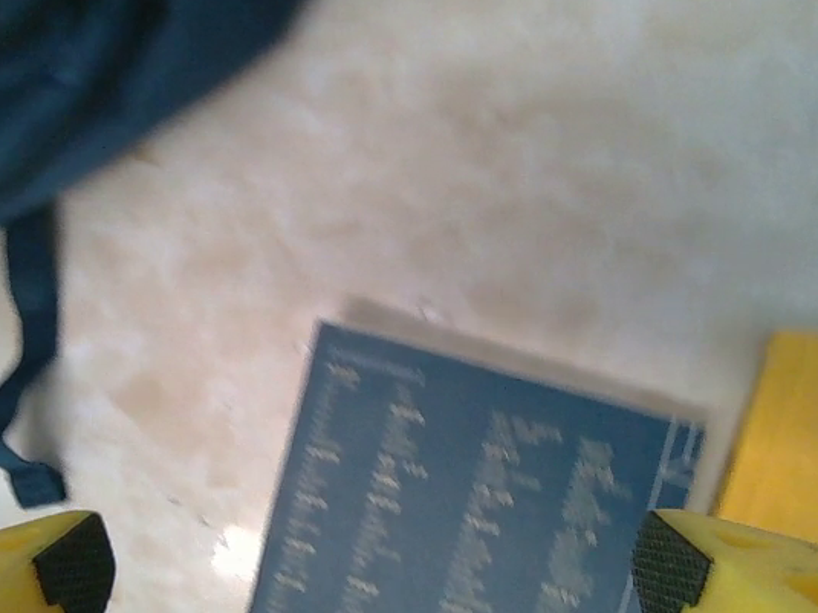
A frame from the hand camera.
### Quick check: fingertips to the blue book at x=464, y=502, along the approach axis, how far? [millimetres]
83 millimetres.

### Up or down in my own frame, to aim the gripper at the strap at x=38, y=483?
Down.

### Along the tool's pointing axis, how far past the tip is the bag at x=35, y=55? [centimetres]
15.4 centimetres.

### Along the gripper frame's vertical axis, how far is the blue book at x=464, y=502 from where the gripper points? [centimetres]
7.0 centimetres down.

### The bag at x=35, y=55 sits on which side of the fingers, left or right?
Left.

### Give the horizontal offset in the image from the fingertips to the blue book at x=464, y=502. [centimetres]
3.1 centimetres right.

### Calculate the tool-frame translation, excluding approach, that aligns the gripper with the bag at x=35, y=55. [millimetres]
115 millimetres left / 63 millimetres up.

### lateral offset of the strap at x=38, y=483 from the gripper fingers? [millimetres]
147 millimetres left.

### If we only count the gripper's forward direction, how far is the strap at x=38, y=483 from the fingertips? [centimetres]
13.7 centimetres.

